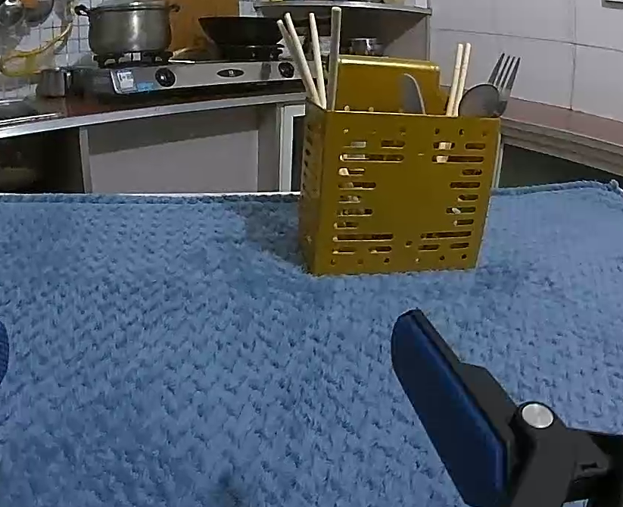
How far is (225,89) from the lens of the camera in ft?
4.11

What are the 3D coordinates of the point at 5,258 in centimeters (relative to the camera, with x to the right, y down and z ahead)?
(-25.5, 1.1, 33.6)

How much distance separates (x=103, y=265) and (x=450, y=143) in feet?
0.96

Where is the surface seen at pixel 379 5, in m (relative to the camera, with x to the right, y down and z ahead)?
(0.311, -0.943, 1.648)

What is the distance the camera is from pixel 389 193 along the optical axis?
0.35 metres

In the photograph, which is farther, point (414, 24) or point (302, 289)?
point (414, 24)

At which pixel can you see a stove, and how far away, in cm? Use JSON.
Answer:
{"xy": [210, 76], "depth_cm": 118.6}

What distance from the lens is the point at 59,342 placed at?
25.8 centimetres

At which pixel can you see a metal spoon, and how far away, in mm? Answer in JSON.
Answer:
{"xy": [474, 102], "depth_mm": 355}

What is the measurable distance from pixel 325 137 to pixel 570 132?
97.4cm

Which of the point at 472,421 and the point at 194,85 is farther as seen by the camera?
the point at 194,85

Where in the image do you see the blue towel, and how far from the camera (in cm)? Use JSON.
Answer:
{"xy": [160, 348], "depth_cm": 27.1}

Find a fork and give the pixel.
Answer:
(502, 76)

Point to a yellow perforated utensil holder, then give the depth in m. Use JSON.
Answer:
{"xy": [398, 197], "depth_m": 0.358}

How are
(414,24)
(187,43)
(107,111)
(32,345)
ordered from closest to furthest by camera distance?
(32,345) < (107,111) < (187,43) < (414,24)

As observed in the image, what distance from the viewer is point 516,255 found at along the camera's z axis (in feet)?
1.41

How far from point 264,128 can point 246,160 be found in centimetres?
11.1

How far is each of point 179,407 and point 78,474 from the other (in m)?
0.07

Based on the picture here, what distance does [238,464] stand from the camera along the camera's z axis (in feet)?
0.67

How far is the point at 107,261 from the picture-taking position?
35.5cm

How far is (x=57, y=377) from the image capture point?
231mm

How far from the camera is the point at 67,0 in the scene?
1186 millimetres
